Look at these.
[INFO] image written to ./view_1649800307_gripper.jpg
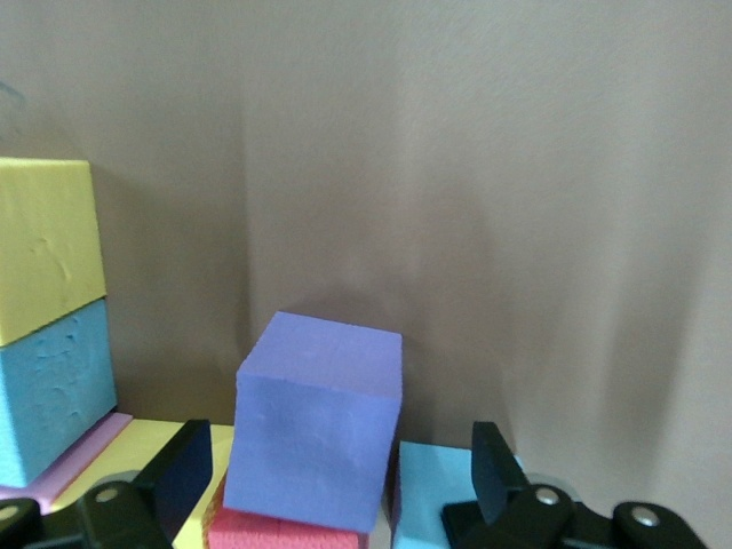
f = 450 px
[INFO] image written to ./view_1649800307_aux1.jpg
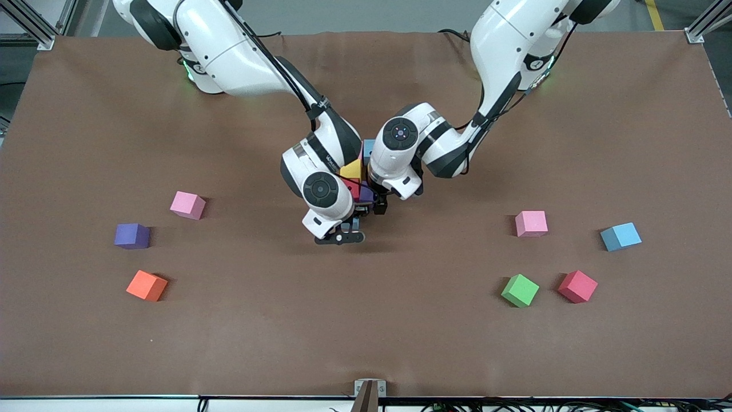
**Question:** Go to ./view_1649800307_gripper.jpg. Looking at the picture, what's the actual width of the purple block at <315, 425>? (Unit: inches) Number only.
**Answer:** 2.2

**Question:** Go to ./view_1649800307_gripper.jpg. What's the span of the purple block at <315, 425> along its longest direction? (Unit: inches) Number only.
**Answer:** 3.2

